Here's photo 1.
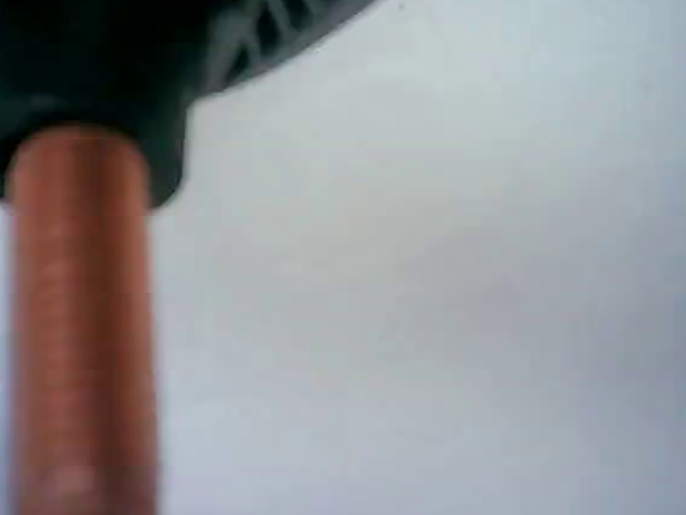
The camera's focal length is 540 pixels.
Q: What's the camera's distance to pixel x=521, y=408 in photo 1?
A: 0.222 m.
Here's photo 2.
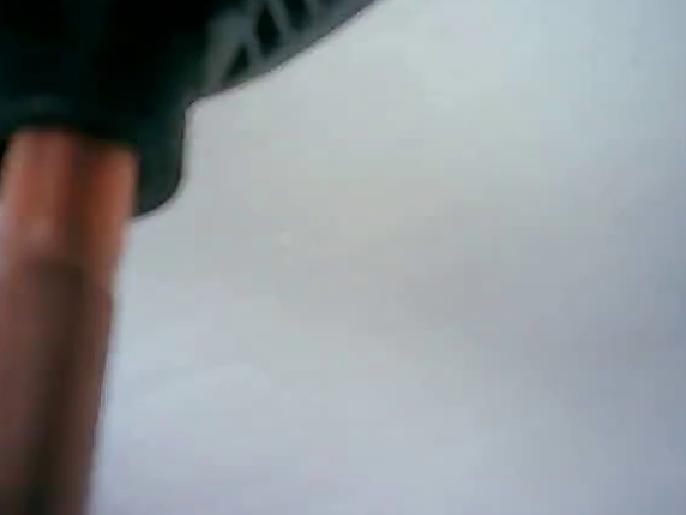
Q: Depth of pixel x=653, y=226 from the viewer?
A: 0.234 m.
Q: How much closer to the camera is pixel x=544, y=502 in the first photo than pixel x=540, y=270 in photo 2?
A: 0.033 m.
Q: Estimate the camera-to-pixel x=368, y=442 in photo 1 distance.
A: 0.223 m.
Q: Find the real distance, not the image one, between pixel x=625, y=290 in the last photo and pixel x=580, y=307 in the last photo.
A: 0.020 m.
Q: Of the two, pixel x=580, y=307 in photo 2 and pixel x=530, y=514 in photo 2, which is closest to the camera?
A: Pixel x=530, y=514 in photo 2.
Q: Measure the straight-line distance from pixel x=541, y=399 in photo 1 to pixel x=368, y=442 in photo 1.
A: 0.071 m.
